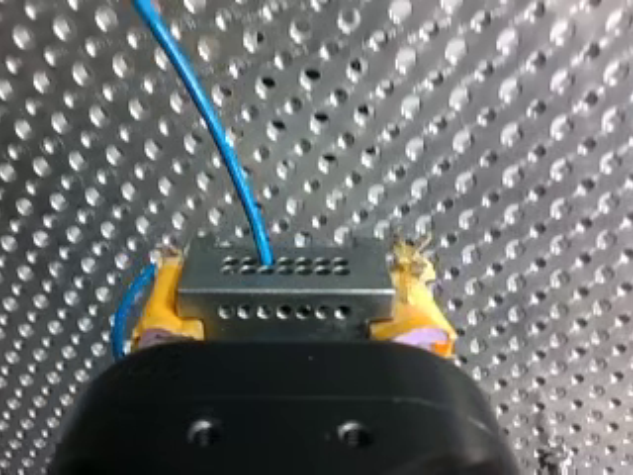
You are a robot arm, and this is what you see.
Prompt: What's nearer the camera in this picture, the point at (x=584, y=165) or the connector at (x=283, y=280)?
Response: the connector at (x=283, y=280)

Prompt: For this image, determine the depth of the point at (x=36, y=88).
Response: approximately 26.8cm

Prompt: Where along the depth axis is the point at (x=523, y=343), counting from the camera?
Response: approximately 32.4cm

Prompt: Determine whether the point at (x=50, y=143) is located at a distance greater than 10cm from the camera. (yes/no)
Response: yes

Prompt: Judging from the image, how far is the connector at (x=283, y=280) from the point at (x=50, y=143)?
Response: approximately 20.5cm

